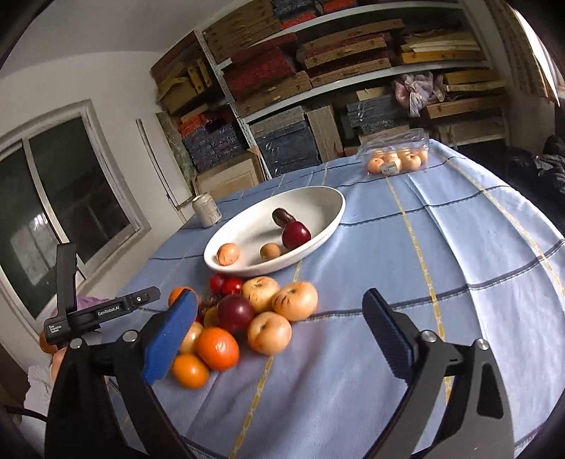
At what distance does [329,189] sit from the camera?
391mm

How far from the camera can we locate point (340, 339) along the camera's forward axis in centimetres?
17.4

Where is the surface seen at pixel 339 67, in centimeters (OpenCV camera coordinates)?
(37.6, -102.9, 102.8)

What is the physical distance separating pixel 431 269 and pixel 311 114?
134.7 centimetres

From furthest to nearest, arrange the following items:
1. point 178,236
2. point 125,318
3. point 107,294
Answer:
point 107,294, point 178,236, point 125,318

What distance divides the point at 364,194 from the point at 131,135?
1.686 metres

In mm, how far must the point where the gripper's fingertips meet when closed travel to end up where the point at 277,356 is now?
100

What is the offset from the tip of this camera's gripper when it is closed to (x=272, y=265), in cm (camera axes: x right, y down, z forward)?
(-1.0, 0.4, 13.3)

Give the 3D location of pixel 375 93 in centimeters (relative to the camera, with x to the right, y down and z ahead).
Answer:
(61.6, -89.5, 108.3)

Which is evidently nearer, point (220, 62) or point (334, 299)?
point (334, 299)

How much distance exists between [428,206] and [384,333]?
28.0cm

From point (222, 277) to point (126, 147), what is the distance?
1.563 metres

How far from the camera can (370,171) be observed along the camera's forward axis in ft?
1.526

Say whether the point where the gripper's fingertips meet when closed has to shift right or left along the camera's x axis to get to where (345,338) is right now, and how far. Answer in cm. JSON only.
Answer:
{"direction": "right", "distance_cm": 5.9}

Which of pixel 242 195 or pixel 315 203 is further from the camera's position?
pixel 242 195

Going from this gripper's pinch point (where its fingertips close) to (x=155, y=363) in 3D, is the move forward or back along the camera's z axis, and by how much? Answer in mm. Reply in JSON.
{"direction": "back", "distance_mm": 68}

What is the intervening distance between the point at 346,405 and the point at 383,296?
11.4 centimetres

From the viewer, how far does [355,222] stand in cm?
32.8

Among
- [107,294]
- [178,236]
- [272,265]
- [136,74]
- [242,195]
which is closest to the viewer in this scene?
[272,265]

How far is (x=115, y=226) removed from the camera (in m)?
1.226

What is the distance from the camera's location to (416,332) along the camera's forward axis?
0.066 m

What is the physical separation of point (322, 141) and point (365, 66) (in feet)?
1.974

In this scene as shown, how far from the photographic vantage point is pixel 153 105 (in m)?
1.410

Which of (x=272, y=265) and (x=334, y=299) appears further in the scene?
(x=272, y=265)

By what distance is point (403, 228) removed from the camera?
0.264 meters

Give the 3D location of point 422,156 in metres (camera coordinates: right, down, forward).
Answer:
(0.316, -0.168, 0.382)

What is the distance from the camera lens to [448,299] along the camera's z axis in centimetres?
14.8
